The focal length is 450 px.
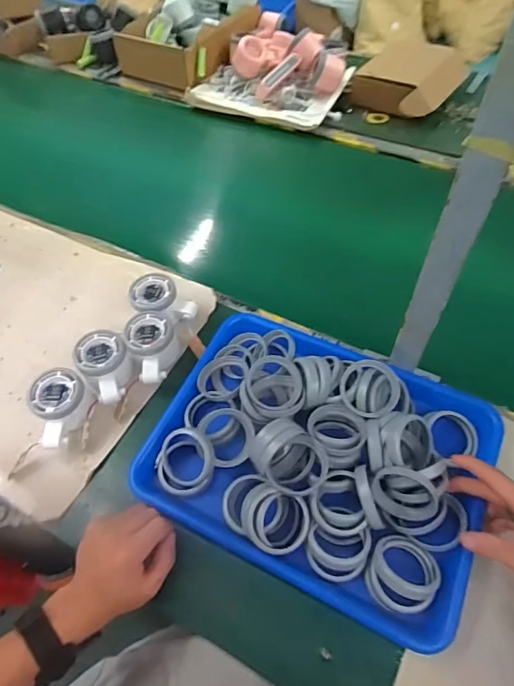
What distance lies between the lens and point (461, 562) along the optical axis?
0.395 metres

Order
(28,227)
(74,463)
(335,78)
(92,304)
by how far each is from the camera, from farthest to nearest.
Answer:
(335,78) > (28,227) > (92,304) > (74,463)

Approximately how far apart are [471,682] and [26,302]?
2.098ft

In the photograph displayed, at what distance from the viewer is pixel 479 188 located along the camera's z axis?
0.309m

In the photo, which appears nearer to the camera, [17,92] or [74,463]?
[74,463]

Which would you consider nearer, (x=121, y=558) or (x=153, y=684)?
(x=121, y=558)

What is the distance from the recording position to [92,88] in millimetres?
1166

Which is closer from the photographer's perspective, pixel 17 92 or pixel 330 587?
pixel 330 587

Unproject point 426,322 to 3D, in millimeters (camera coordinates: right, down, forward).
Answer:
(160, -20, 424)

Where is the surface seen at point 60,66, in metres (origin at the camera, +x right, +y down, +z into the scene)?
(-0.425, -0.598, 0.980)

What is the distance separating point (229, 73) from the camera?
0.885 metres

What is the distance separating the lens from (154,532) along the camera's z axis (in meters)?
0.410

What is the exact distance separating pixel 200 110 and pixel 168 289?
0.522 m

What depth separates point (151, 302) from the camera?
53.8cm

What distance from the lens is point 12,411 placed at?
52.6cm

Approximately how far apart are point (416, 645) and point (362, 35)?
2275 mm

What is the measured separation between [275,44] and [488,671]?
0.998m

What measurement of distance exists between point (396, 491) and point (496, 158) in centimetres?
29.6

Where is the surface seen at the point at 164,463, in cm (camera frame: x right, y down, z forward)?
(-9.7, 12.6, 47.0)

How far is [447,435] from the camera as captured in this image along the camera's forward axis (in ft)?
1.536

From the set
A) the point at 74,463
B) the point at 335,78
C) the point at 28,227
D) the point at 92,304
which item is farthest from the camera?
the point at 335,78

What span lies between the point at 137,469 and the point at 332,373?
0.225 metres

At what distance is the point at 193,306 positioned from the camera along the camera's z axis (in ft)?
1.827
